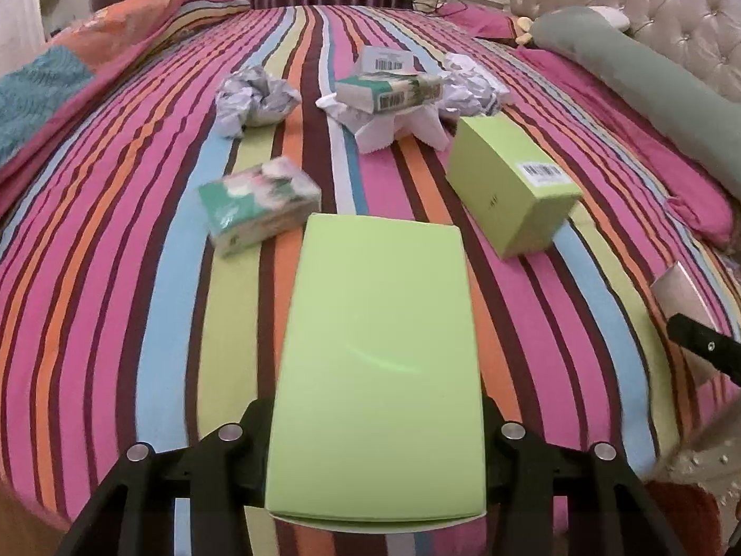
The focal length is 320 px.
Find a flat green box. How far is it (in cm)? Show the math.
Location: (377, 374)
Edge pixels: (278, 371), (480, 379)
Size in pixels = √((480 - 278)² + (379 - 371)²) = 202 px
Real size ≈ 4.7 cm
Depth = focal length × real size / size in pixels = 320 × 4.7 / 202 = 7.4 cm
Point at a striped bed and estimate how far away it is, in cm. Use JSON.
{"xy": [108, 268], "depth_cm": 16.6}
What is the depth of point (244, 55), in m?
0.402
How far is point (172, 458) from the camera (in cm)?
6.3
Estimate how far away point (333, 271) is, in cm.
8.2
